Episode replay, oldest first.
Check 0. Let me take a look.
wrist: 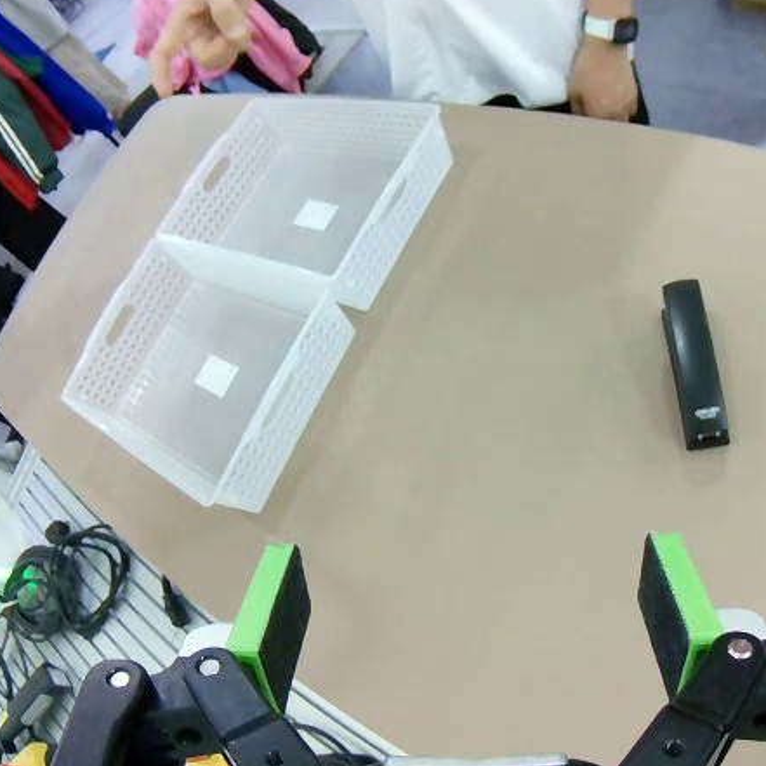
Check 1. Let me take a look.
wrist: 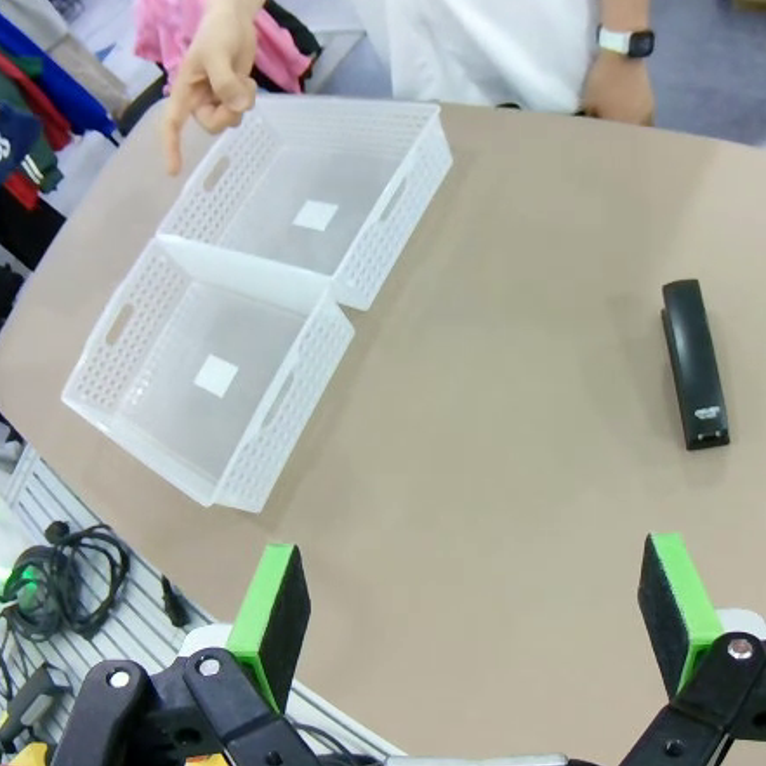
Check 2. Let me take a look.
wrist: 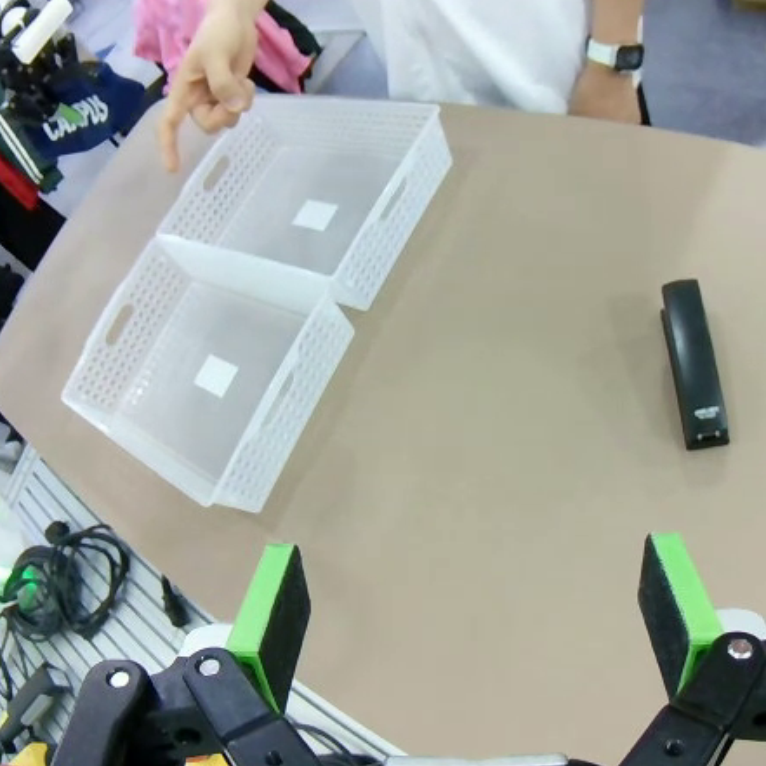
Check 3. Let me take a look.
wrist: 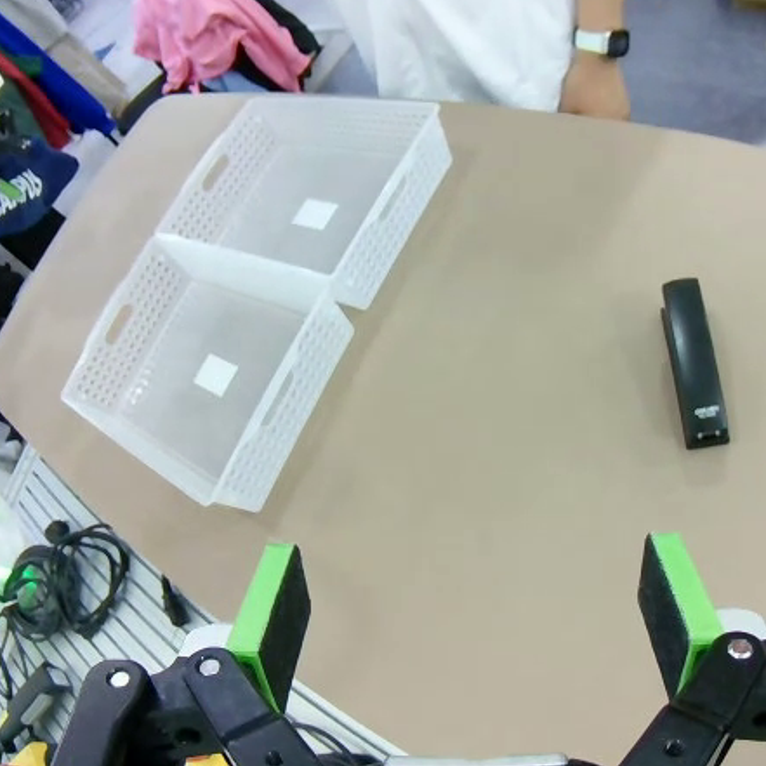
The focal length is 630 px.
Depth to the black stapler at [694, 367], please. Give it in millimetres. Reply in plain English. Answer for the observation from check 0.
The estimated depth of the black stapler at [694, 367] from the camera is 420 millimetres.

